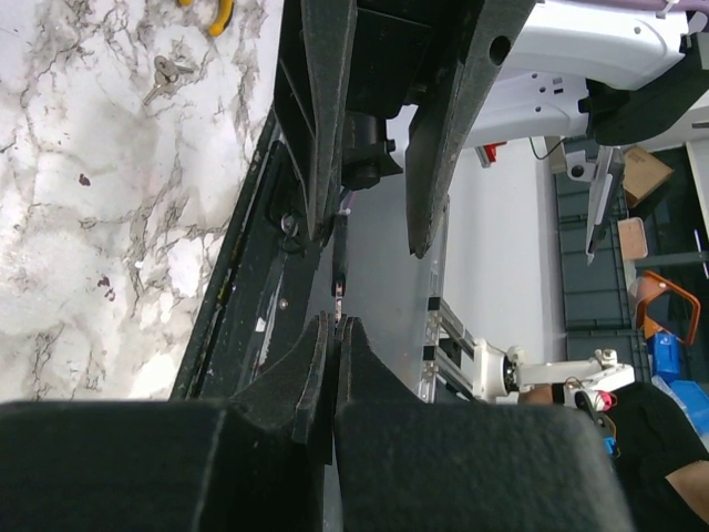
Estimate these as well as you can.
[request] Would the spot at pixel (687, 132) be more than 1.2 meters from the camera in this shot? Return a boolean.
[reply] true
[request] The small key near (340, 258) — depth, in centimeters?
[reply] approximately 15.0 centimeters
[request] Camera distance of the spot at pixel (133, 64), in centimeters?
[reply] approximately 37.7 centimeters
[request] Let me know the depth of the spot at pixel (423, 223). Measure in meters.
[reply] approximately 0.172 meters
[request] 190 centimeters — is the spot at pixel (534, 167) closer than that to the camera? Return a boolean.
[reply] false
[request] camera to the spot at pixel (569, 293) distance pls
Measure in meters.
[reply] approximately 2.284 meters
